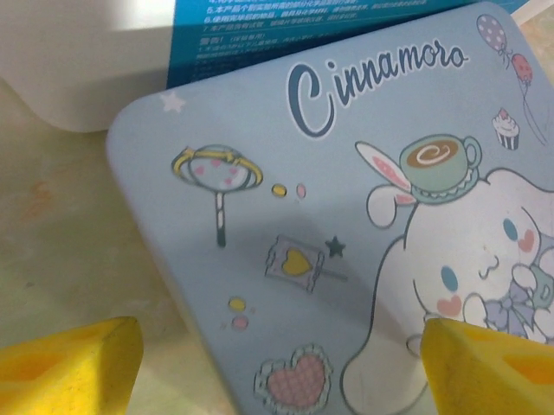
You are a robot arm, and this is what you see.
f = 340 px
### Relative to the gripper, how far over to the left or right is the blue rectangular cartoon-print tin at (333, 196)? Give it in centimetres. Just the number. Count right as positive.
1.5

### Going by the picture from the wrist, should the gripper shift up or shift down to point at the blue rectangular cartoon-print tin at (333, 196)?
up

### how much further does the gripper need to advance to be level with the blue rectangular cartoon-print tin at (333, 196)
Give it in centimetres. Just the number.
1.7

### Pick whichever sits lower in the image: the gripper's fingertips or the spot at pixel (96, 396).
the spot at pixel (96, 396)

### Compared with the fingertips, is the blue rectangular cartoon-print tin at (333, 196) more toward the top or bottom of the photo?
top

